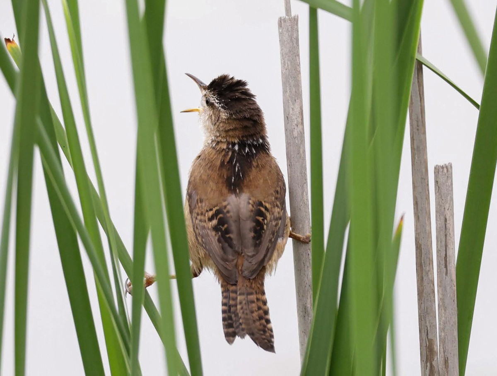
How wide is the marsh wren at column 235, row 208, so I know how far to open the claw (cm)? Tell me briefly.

That'd be about 4.2 cm.

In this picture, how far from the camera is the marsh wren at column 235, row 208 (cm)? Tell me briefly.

36.9 cm or so.

